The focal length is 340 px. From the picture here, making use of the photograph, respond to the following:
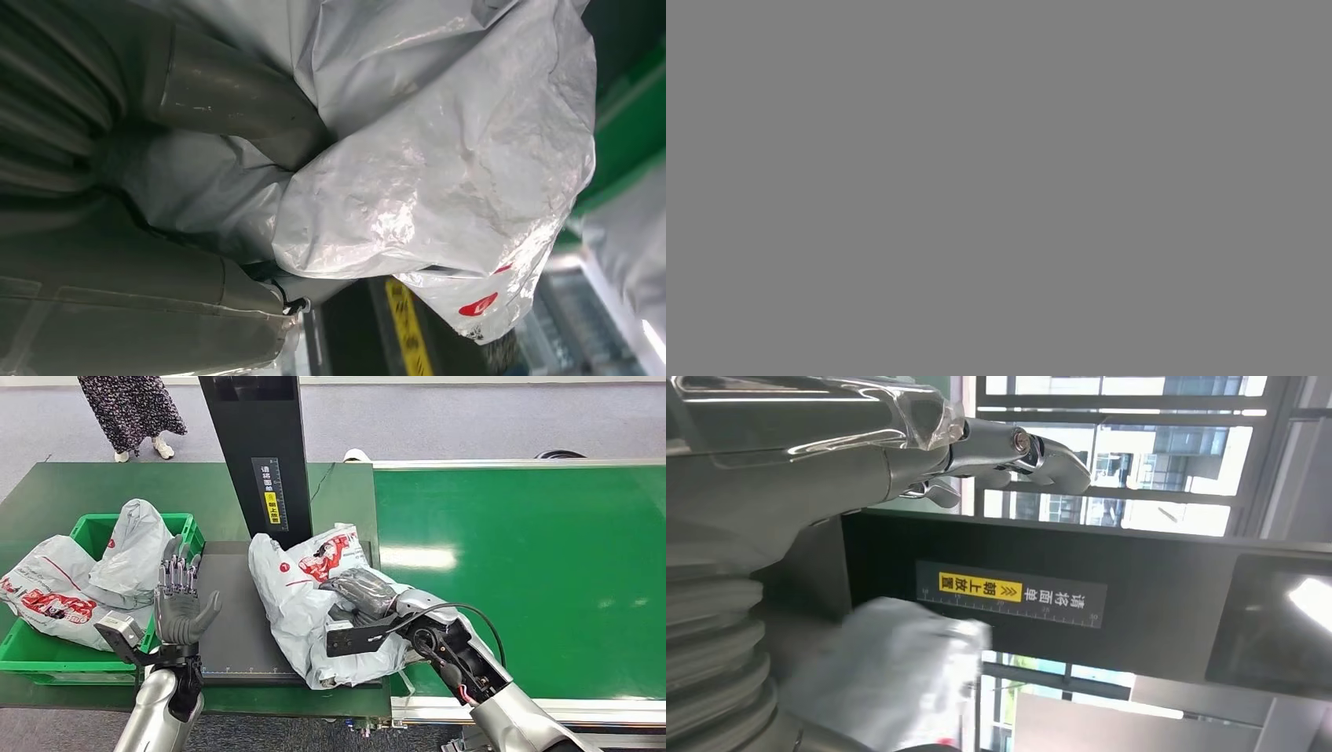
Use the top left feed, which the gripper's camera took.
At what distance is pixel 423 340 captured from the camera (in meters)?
0.315

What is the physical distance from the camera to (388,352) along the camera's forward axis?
30.5cm

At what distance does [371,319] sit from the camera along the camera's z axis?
0.321m
